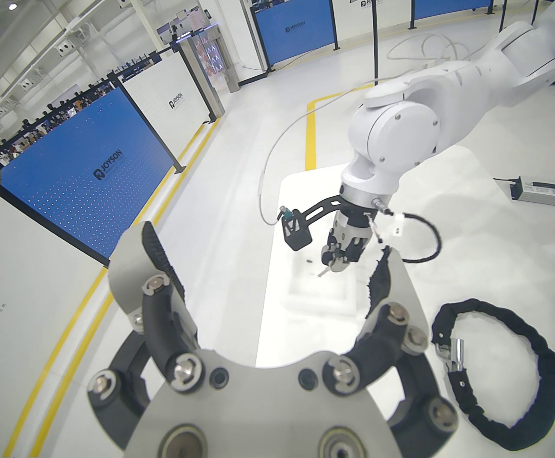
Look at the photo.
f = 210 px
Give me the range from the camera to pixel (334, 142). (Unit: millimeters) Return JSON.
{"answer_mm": 1942}
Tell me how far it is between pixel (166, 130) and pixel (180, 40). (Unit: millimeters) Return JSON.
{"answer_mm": 1476}
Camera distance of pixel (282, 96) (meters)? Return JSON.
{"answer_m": 3.23}
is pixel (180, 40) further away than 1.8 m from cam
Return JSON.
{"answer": true}
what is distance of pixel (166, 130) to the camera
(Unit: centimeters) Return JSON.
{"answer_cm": 266}
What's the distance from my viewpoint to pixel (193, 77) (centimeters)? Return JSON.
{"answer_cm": 319}
